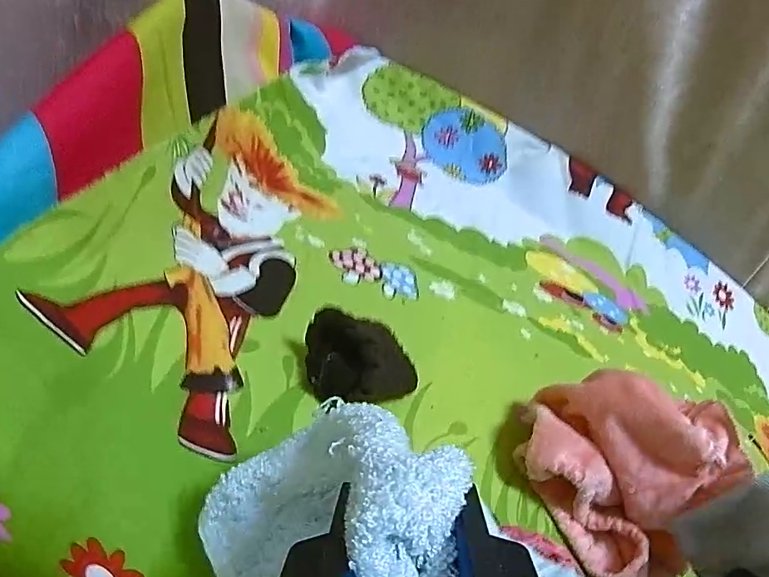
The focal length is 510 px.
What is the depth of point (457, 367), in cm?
30.8
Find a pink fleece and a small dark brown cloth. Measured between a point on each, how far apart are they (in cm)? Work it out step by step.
Pink fleece: at (622, 470), depth: about 23.7 cm
Small dark brown cloth: at (360, 358), depth: about 24.1 cm
Offset across the image: about 14.2 cm
Depth offset = 24.1 - 23.7 = 0.4 cm
Distance = sqrt(offset across the image^2 + depth offset^2) = sqrt(14.2^2 + 0.4^2) = 14.2 cm
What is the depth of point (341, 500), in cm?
10.7
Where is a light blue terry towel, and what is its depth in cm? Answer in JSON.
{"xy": [381, 504], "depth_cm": 10.1}
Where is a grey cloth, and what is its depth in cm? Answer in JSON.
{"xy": [755, 520], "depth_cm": 19.1}
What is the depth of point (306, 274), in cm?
30.7
